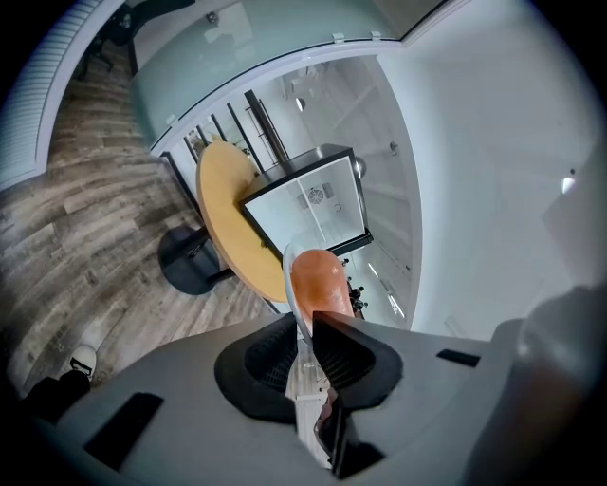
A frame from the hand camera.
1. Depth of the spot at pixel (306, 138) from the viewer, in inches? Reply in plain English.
From where the picture was taken, the spot at pixel (306, 138) is about 146.5 inches away.
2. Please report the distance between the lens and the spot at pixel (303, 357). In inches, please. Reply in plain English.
Seen from the camera, the spot at pixel (303, 357) lies at a depth of 78.4 inches.
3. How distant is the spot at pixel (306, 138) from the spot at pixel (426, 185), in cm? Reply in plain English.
The real-world distance between the spot at pixel (426, 185) and the spot at pixel (306, 138) is approximately 377.2 centimeters.
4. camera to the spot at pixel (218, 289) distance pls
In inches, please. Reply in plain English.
The range from the camera to the spot at pixel (218, 289) is 43.2 inches.
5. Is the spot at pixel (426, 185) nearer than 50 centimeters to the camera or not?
nope
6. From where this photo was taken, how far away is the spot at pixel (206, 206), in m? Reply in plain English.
From where the picture was taken, the spot at pixel (206, 206) is about 0.368 meters away.
